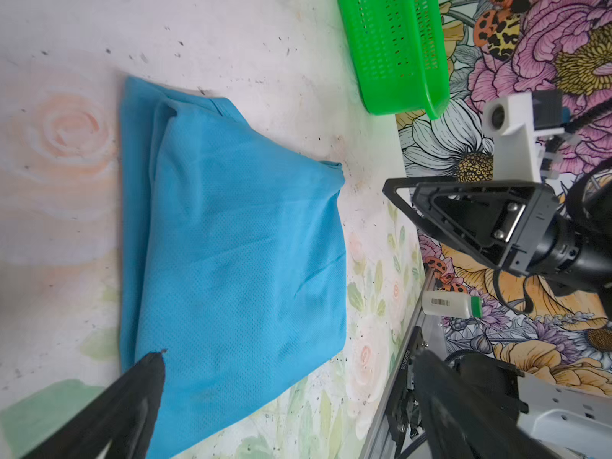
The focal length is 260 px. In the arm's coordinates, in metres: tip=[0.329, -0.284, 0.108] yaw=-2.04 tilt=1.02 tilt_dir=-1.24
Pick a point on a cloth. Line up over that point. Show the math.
Cloth: pixel (235, 292)
Spot straight below the gripper: (184, 337)
Gap right in the image ≈ 0.031 m
Gap up in the image ≈ 0.023 m
Image right, in the arm's axes = (cos(yaw), sin(yaw)) = (cos(-2.04), sin(-2.04)) = (-0.452, -0.892)
Image up, in the arm's axes = (-sin(yaw), cos(yaw)) = (0.892, -0.452)
Move = gap right × image right + gap up × image up = 0.031 × (-0.452, -0.892) + 0.023 × (0.892, -0.452) = (0.007, -0.038) m
Target = tip + move = (0.329, -0.284) + (0.007, -0.038) = (0.336, -0.322) m
Length of the move = √(0.007² + (-0.038)²) = 0.039 m
Lined up already (within 0.02 m)? 0.039 ≥ 0.02, so no
